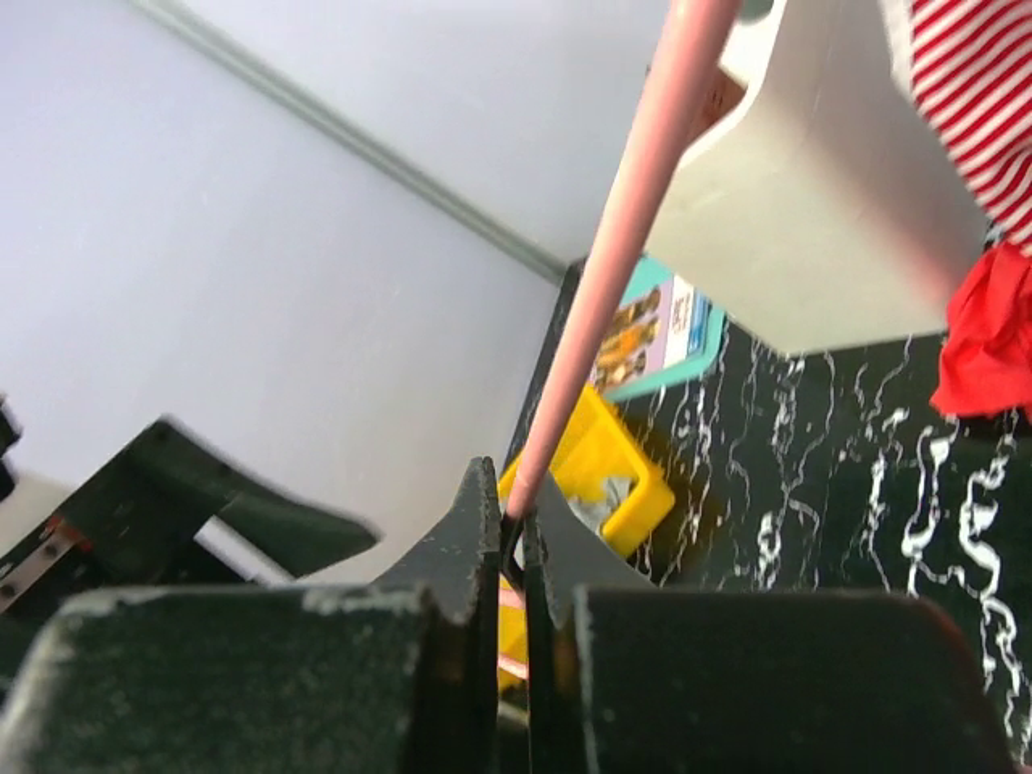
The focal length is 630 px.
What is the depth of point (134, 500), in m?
0.270
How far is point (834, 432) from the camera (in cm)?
57.0
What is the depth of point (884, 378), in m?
0.553
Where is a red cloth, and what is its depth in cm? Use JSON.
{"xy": [987, 353], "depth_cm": 44.2}
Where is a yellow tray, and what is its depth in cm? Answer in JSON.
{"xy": [597, 450], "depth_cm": 85.2}
